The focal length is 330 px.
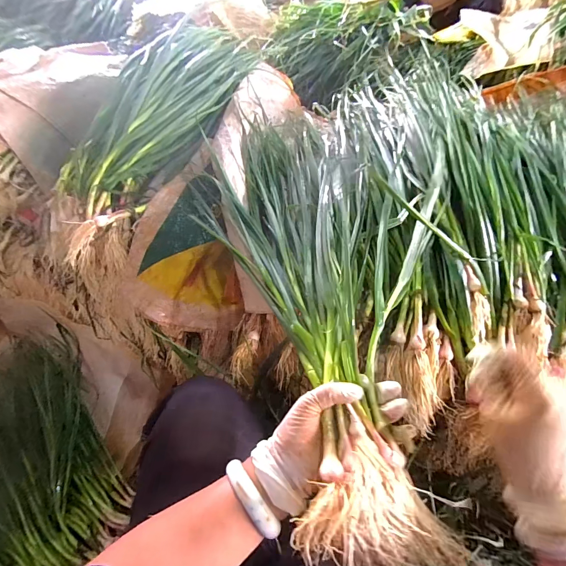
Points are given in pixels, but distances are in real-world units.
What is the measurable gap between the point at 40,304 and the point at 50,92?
0.518 metres

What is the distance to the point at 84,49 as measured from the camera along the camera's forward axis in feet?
3.274

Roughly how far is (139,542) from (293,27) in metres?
1.432

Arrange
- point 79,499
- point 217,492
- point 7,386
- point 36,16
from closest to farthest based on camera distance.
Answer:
point 217,492, point 79,499, point 7,386, point 36,16

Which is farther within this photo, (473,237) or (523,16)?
(523,16)

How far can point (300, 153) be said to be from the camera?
0.614 m

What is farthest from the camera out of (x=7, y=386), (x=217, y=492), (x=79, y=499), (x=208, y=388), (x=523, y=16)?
(x=523, y=16)

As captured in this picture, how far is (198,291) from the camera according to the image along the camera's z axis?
0.581 meters

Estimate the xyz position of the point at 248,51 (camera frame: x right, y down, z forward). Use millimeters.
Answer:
(-80, -529, 747)

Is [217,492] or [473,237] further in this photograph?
[473,237]

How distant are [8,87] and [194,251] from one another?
0.639 meters

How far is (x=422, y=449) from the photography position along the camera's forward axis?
0.589 meters

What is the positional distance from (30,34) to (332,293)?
1.475 m

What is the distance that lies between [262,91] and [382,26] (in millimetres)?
572

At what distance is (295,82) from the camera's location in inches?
39.78

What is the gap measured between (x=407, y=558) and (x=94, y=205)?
0.648 m

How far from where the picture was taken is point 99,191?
0.585m

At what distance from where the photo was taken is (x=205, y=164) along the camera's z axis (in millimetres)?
608

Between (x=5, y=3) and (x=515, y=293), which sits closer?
(x=515, y=293)

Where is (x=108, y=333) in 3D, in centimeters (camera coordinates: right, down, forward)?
(-36.3, 10.5, 68.0)

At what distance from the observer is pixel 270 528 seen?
280mm

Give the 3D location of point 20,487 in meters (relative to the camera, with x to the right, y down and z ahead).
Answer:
(-0.553, 0.430, 0.689)

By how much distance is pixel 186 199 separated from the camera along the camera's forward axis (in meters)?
0.575
